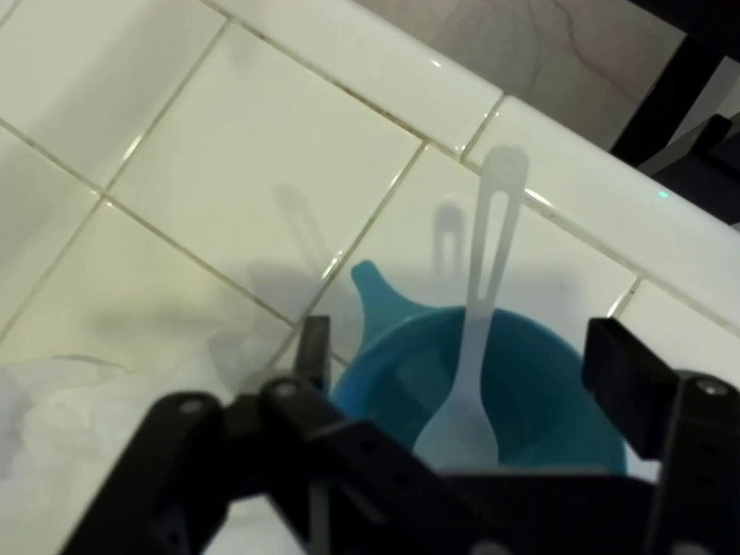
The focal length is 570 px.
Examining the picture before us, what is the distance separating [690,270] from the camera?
24.8cm

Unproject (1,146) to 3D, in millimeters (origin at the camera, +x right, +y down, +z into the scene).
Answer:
(-178, -63, 269)

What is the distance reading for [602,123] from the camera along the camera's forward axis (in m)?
1.224

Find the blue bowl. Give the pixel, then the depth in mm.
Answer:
(547, 401), 208 mm

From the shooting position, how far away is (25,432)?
23.9 centimetres

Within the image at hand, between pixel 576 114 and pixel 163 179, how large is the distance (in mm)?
1151

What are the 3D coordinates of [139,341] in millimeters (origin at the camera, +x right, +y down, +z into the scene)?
(-106, 29, 256)

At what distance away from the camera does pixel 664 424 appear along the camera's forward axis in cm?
12.8

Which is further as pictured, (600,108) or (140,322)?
(600,108)

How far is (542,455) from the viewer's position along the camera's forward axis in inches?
8.39

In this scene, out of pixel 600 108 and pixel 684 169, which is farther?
pixel 600 108

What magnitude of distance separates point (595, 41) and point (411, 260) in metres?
1.204

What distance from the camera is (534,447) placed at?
0.218 m

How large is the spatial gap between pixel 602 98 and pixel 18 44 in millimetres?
1199

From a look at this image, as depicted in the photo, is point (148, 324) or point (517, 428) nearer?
point (517, 428)

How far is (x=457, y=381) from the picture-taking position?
232 millimetres

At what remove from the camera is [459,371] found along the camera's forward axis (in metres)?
0.233

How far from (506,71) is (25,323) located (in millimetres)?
1194
